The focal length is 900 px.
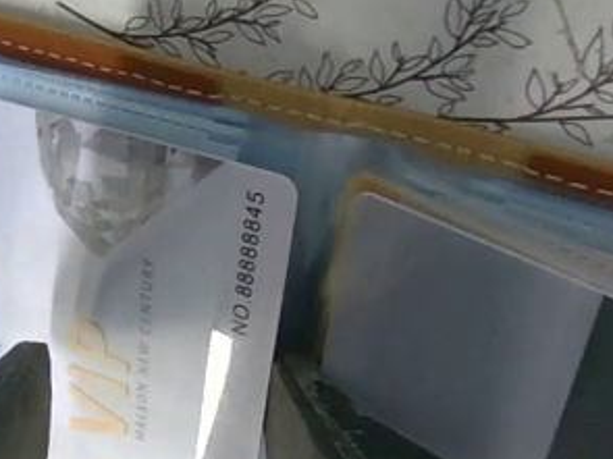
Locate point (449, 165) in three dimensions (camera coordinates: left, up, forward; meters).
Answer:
(-0.019, 0.009, 0.128)

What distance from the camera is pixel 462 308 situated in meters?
0.130

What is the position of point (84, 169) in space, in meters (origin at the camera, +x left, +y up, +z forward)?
(0.035, 0.009, 0.138)

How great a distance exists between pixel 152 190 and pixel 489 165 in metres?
0.049

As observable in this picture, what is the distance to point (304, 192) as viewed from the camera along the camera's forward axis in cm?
13.2

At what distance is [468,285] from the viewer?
12.9 cm

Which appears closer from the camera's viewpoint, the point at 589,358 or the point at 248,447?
the point at 589,358

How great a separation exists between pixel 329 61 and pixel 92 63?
38mm

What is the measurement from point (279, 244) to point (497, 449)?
0.044 metres

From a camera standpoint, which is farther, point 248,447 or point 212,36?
point 248,447

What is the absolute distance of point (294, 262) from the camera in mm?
137

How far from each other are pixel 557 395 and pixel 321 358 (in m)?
0.034

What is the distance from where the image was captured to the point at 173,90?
0.136 metres

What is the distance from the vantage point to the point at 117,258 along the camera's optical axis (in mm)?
144

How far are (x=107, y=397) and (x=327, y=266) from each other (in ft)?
0.164

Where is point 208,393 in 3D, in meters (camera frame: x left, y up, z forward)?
(0.017, -0.028, 0.150)

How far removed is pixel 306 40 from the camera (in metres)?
0.128

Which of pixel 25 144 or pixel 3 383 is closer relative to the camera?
pixel 3 383

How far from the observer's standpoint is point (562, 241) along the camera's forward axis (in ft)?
0.410

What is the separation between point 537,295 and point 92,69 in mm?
74

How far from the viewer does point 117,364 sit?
15.3 cm
